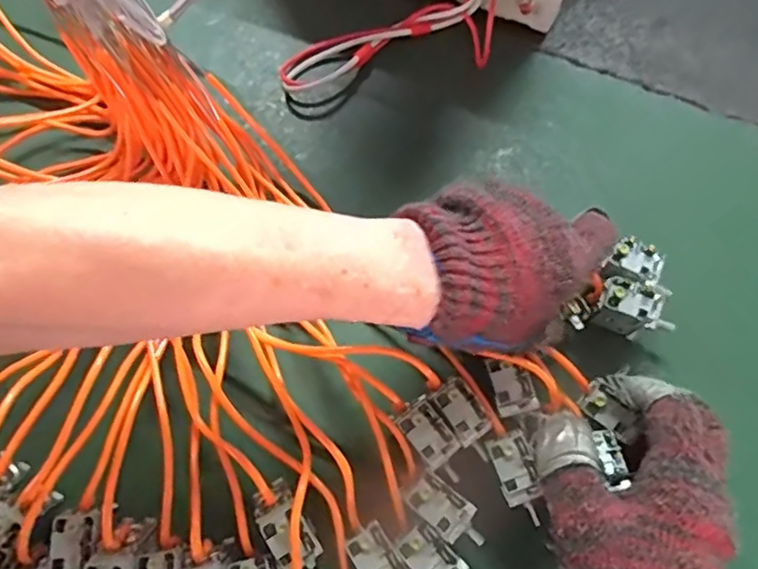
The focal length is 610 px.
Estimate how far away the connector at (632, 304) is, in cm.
41.2
